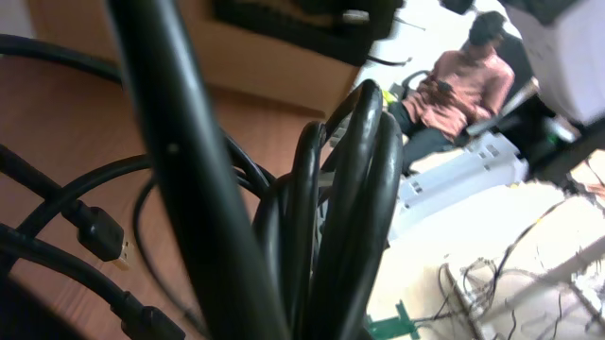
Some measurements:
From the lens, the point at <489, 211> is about 225.8 centimetres away.
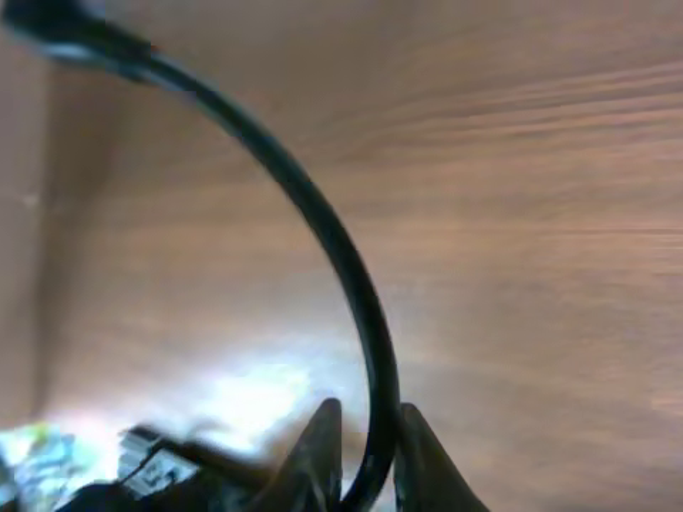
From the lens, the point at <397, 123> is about 39.0 centimetres away.
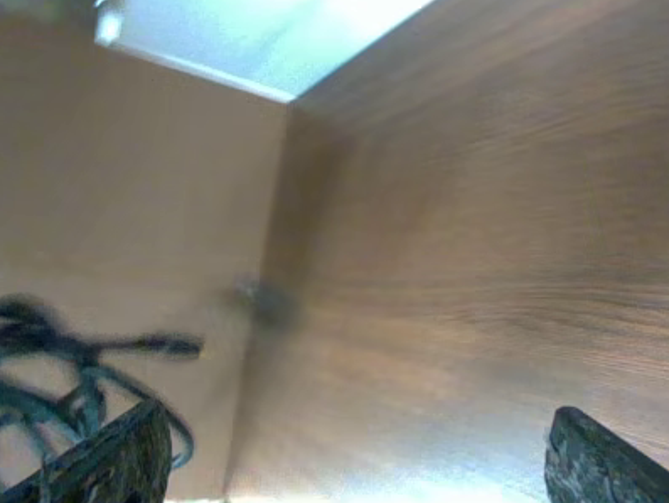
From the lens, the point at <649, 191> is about 38.6 centimetres away.
